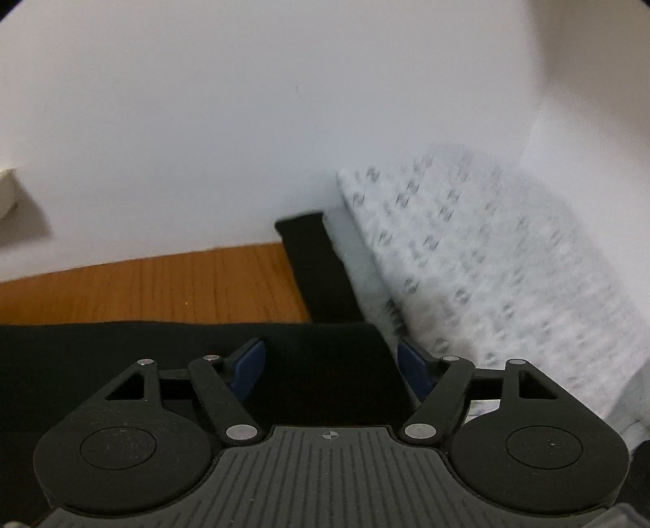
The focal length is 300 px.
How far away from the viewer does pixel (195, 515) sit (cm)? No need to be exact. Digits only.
3
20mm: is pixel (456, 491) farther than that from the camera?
yes
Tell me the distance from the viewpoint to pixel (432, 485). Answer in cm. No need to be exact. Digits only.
4
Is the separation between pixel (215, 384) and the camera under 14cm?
yes
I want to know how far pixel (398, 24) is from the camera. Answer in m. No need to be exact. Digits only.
0.17
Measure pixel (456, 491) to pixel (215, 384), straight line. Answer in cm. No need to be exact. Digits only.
7
